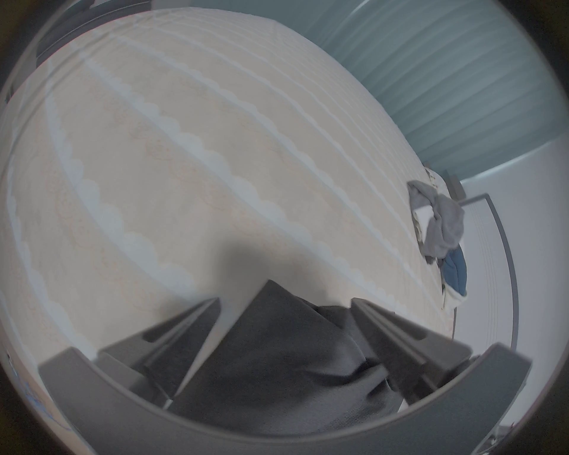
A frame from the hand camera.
Point (x=334, y=177) is more remote from the camera than point (x=240, y=158) by 5.5 centimeters.
Relative to the camera, point (x=405, y=298) sits at a depth of 20.4 centimeters.
Point (x=235, y=265) sits 9.7 centimeters from the camera.
A string stretched from point (x=334, y=177) to point (x=385, y=150) would measure 30.8 centimeters.
In this image, the depth of point (x=242, y=334) is roughly 8.7 centimeters.
The depth at point (x=289, y=214) is 12.7 centimeters.
Between point (x=240, y=158) and point (x=289, y=214), the distance is 6.2 centimeters.
